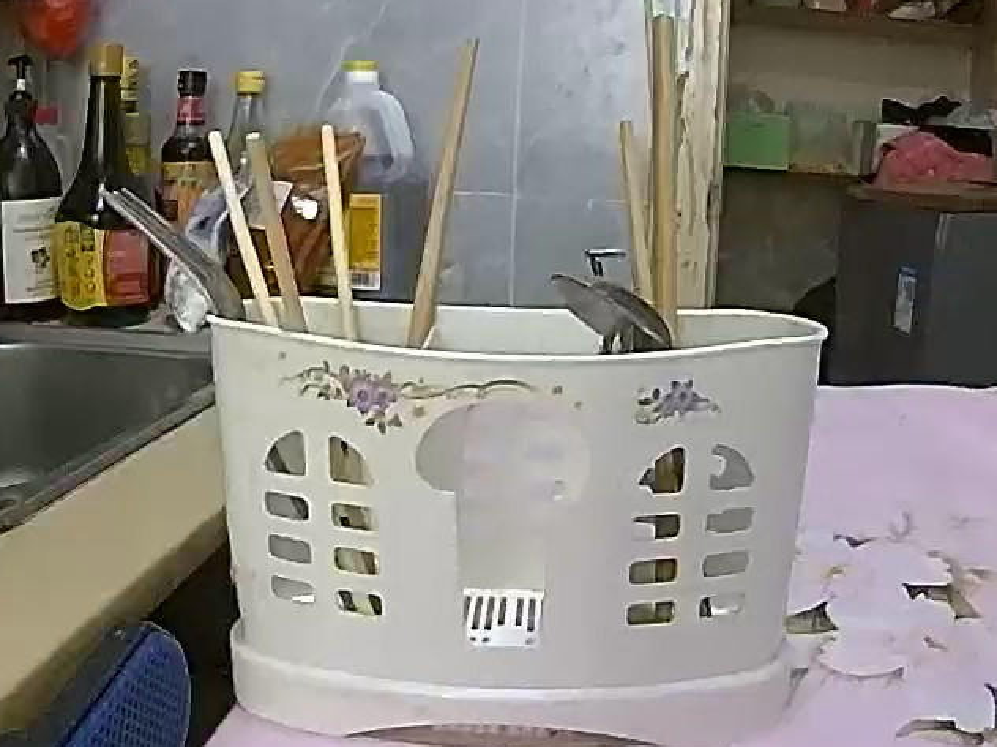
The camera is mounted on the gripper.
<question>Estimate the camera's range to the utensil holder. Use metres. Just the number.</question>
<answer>0.27</answer>
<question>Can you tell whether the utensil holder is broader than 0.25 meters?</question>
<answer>no</answer>
